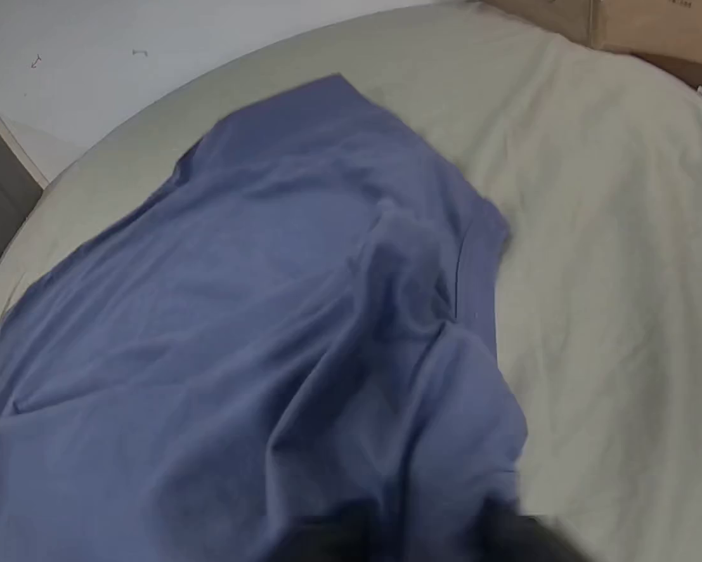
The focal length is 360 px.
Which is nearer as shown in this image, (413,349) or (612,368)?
(612,368)

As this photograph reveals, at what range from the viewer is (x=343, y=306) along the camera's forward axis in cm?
20.4

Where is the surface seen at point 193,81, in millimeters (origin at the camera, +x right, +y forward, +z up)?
(-456, 883, 568)

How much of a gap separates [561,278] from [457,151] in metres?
0.13

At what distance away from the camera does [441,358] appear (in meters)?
0.17

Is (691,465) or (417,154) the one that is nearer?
(691,465)

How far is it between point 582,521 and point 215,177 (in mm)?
400

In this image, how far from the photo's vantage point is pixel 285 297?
9.15 inches

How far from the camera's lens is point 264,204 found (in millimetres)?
318

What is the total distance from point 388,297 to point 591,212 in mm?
127

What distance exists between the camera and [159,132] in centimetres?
57.1

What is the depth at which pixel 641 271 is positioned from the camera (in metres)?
0.14

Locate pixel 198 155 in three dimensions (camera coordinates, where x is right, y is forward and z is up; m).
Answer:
(-0.182, 0.398, 0.152)

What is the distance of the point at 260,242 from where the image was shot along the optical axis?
28.7cm

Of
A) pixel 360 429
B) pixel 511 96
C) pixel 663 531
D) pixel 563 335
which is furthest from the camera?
pixel 511 96

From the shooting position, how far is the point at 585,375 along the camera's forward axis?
121mm

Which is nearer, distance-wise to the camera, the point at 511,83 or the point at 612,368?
the point at 612,368

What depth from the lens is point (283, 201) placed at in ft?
1.02

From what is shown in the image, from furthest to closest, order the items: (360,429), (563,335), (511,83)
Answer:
1. (511,83)
2. (360,429)
3. (563,335)

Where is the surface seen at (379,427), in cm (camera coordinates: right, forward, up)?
(1.2, 16.1, -6.9)

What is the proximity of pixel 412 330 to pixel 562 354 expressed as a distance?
7.8 cm

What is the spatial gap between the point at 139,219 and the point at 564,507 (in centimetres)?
43.6

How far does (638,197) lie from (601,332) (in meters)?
0.11
